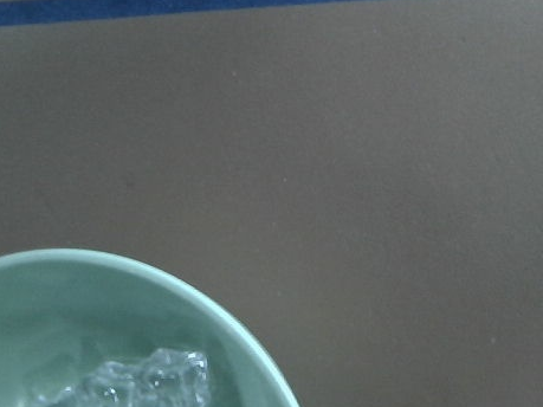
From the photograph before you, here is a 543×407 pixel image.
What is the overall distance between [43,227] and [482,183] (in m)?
0.155

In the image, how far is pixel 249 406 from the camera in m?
0.180

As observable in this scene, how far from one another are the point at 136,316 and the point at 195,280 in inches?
0.95

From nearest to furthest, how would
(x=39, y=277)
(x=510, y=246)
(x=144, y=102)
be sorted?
(x=39, y=277)
(x=510, y=246)
(x=144, y=102)

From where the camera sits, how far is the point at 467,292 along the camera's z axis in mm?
178

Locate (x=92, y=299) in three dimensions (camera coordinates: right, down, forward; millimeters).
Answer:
(-56, 30, 170)

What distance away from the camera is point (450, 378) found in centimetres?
17.7

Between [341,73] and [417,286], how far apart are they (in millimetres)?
76

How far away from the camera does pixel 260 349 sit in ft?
0.602

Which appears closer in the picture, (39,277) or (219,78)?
(39,277)

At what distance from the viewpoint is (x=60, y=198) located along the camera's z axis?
20.1cm

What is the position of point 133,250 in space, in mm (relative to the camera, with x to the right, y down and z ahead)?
(-50, 17, 195)

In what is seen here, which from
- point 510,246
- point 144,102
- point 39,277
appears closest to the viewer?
point 39,277

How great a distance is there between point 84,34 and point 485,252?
0.163 metres

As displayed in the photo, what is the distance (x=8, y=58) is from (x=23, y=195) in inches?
2.12

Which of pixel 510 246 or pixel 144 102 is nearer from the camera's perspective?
pixel 510 246

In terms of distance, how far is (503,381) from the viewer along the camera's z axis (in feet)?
0.572

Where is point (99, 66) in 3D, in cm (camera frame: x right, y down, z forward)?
(-6.4, -5.1, 20.3)

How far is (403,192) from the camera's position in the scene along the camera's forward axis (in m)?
0.183

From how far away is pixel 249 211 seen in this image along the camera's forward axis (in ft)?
0.624

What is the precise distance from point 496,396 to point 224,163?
0.117m

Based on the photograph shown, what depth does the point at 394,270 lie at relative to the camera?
182 millimetres

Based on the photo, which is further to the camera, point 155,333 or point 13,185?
point 13,185
